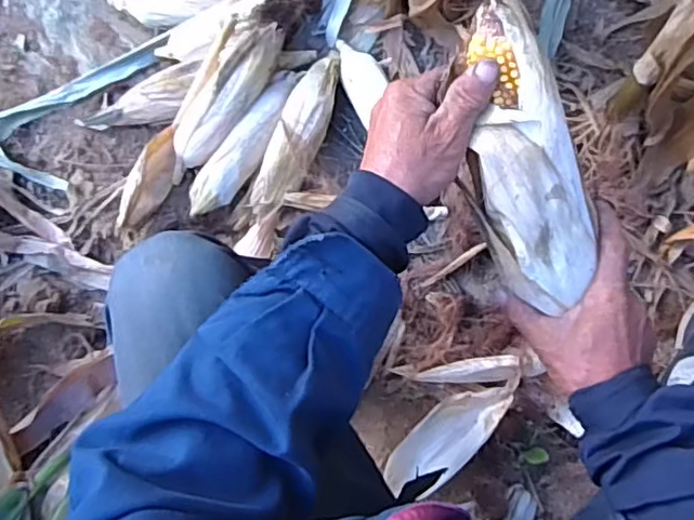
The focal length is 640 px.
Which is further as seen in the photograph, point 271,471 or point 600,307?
point 600,307

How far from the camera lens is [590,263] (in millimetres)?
470

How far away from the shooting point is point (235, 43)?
3.097ft

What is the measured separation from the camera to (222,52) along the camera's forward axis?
3.130 feet

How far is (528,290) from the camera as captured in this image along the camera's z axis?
0.47 m

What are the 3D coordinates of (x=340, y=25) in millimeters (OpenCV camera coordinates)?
(-8, -357, 981)

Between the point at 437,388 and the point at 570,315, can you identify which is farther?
the point at 437,388

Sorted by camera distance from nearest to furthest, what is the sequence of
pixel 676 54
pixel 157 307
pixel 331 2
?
1. pixel 157 307
2. pixel 676 54
3. pixel 331 2

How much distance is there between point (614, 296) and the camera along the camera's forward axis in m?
0.46

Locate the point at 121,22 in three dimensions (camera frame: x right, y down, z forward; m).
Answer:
(-0.370, -0.394, 1.083)

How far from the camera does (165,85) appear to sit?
3.301ft

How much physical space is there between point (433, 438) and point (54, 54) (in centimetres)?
87.8

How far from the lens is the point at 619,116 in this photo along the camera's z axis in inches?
32.72

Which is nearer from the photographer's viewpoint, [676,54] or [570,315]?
[570,315]

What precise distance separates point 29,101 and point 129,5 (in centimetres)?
23.0

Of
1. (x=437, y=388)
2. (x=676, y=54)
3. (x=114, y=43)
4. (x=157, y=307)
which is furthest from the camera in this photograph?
(x=114, y=43)

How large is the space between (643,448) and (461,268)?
51.6 cm

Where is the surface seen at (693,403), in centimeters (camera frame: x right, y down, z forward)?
(24.1, 10.0, 43.4)

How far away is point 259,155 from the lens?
3.221 feet

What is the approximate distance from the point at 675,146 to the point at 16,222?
997mm

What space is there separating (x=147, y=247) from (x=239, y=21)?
59.1 centimetres

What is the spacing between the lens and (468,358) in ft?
2.91

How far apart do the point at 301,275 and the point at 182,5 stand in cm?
78.3
